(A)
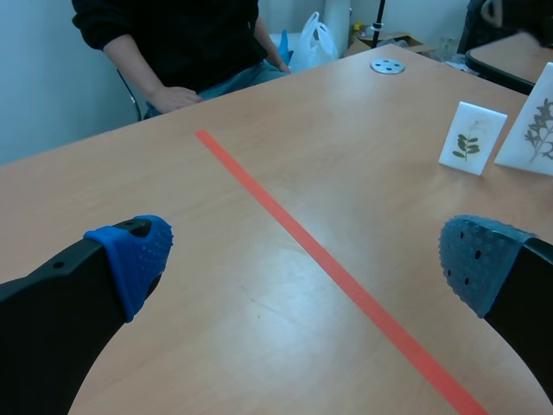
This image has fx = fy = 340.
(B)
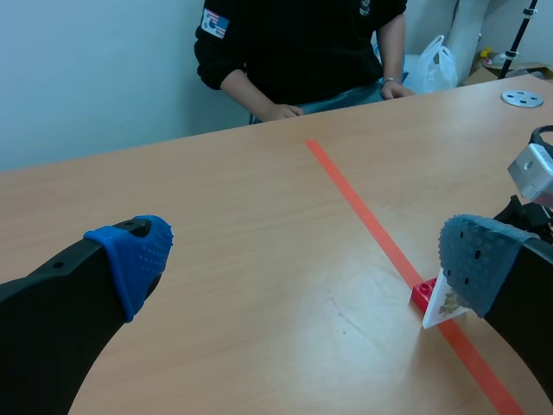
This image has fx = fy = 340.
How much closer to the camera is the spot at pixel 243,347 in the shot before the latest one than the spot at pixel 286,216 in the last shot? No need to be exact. 148 mm
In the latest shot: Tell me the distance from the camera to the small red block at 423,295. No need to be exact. 353 mm
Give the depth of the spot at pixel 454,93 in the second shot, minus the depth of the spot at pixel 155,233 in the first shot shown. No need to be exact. 648 mm
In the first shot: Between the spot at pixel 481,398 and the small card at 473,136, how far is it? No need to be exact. 339 mm
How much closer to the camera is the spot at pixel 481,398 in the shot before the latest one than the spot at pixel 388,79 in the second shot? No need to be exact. 748 mm
